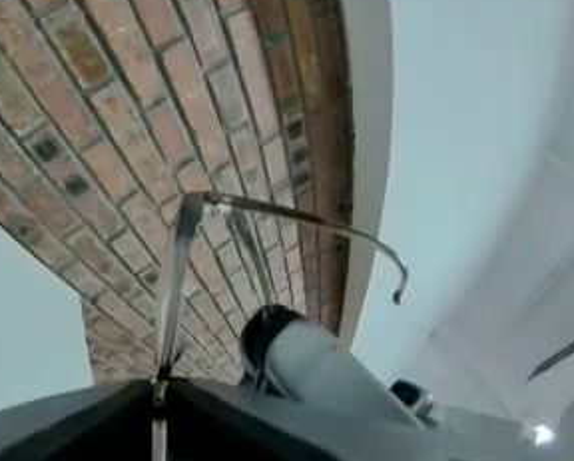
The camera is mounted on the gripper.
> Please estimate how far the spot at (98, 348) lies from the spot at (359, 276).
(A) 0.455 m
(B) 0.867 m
B
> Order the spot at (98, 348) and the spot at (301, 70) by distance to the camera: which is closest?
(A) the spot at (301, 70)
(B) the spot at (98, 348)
A
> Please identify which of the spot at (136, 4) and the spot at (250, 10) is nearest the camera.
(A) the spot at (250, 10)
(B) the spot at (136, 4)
B
